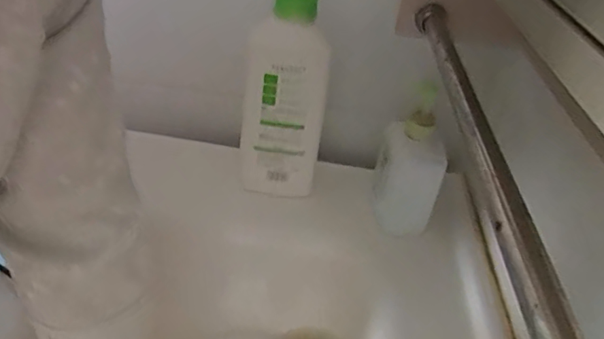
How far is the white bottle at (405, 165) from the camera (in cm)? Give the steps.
Edge pixels: (426, 113), (393, 234)
Physical size ≈ 14.7 cm
Size in pixels = √((426 - 393)² + (234 - 113)²) = 125 px
Focal length ≈ 490 px
Depth = focal length · physical size / size in pixels = 490 · 14.7 / 125 = 57.6 cm
